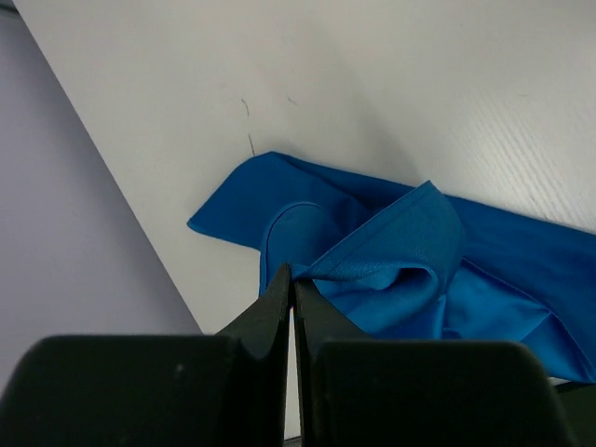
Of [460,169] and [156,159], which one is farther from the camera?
[156,159]

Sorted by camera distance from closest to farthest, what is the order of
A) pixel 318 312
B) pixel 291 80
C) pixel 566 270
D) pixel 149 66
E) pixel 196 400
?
pixel 196 400
pixel 318 312
pixel 566 270
pixel 291 80
pixel 149 66

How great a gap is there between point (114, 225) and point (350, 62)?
363mm

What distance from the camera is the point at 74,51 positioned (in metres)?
0.465

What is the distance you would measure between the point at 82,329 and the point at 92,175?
20.9cm

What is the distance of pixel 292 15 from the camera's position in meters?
0.350

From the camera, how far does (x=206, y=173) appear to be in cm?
42.6

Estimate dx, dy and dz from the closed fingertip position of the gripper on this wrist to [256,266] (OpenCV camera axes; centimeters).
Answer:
(-4.6, 3.0, 27.7)

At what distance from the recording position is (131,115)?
0.451 metres

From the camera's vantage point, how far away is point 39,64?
0.506m

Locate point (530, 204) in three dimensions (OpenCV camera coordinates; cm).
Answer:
(19.6, -1.8, 30.7)

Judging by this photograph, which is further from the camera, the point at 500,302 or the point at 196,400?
the point at 500,302

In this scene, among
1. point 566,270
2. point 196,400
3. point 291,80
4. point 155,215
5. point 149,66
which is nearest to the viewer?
point 196,400

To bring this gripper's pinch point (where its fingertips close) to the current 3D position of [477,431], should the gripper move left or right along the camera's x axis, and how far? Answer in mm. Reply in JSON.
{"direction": "right", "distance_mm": 18}

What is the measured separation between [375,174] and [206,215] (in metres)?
0.198

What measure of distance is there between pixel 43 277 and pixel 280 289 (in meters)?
0.386

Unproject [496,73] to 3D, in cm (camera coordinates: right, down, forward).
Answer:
(16.2, -12.5, 29.7)

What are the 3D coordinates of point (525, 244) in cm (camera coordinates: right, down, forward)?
(19.5, 1.6, 31.2)

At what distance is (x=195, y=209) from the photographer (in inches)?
17.44

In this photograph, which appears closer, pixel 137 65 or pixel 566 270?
pixel 566 270

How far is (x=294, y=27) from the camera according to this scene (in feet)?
1.154

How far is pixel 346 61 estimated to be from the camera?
1.116 feet

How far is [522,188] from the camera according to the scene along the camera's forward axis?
307 mm

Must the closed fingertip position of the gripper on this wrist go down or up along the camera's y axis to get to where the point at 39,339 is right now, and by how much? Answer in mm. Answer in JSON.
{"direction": "down", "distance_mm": 95}

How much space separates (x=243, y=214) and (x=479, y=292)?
25.1 cm

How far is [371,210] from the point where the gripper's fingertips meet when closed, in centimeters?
21.9

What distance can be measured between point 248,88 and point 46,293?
303 mm
